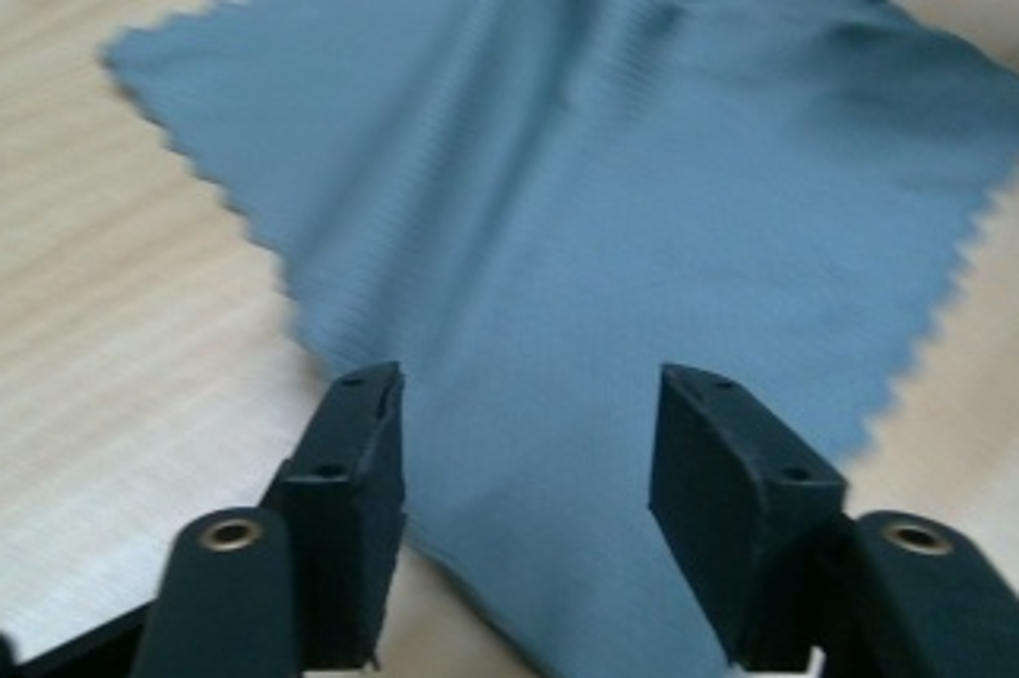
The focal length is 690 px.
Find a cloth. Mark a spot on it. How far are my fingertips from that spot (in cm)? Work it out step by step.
Where the fingertips would meet: pixel (521, 426), depth ≈ 11.4 cm
Cloth: pixel (615, 239), depth ≈ 16.8 cm
Ahead = object depth - fingertip depth = 16.8 - 11.4 = 5.4 cm
Right of the fingertips ≈ 2.8 cm
Down from the fingertips ≈ -4.2 cm
Total distance = √(ahead² + right² + down²) = √(5.4² + 2.8² + (-4.2)²) = 7.4 cm
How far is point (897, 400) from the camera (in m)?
0.149
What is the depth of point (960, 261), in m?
0.173
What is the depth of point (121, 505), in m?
0.127
